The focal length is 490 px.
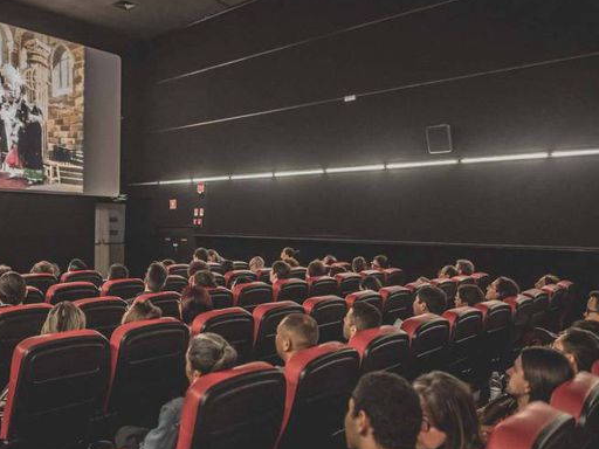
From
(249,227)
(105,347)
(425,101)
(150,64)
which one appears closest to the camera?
(105,347)

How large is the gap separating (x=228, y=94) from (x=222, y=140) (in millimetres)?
1006

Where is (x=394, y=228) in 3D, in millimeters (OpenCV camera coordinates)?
(1524, 74, 8190)

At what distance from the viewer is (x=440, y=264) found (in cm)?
777

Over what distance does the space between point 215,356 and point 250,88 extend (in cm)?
894

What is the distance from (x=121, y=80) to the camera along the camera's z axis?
11645 millimetres

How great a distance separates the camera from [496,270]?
288 inches

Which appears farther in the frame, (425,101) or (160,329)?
(425,101)

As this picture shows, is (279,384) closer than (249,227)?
Yes

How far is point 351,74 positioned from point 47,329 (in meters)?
7.50

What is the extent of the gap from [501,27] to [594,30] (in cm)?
115

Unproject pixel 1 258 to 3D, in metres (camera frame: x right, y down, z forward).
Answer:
(-6.20, 0.71, 9.51)

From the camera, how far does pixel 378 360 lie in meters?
2.44

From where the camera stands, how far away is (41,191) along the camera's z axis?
9.62m

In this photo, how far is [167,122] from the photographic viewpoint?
11.6 metres

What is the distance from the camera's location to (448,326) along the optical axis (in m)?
3.10

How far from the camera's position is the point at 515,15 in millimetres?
7307

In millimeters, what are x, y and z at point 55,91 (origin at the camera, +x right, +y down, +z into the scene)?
(-5117, -2791, 9816)

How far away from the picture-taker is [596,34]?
672 cm

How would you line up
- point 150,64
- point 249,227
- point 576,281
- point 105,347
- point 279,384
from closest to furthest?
1. point 279,384
2. point 105,347
3. point 576,281
4. point 249,227
5. point 150,64

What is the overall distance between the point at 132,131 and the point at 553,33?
29.8 ft

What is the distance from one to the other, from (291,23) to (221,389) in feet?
30.4

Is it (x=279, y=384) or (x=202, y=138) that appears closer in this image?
(x=279, y=384)
